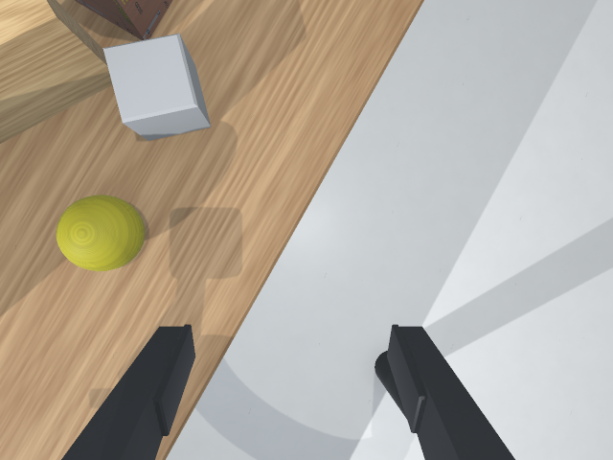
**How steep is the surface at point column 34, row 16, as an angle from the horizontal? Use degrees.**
0

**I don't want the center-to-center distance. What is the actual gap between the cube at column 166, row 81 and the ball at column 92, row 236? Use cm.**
3.6

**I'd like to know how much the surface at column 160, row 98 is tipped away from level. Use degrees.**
0

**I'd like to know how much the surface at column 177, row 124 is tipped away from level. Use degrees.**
90

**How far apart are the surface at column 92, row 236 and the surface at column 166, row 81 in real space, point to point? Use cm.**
8.1

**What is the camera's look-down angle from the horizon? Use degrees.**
85

